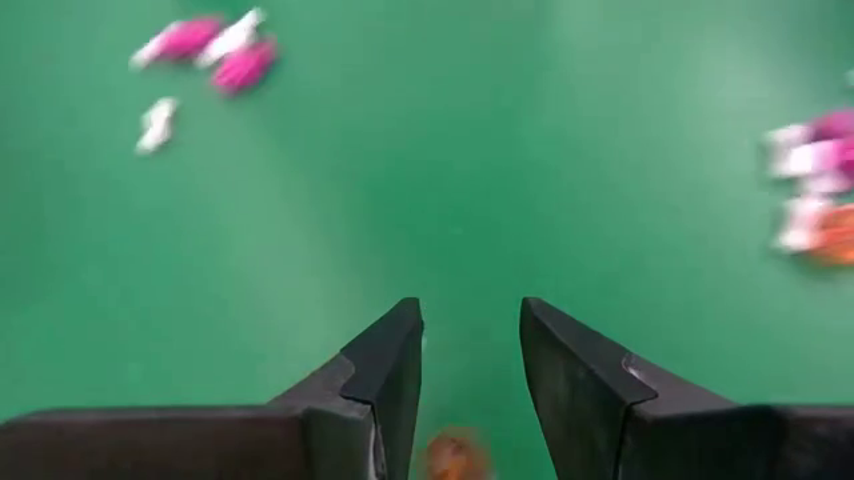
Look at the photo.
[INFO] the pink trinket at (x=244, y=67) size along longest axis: 4 centimetres.
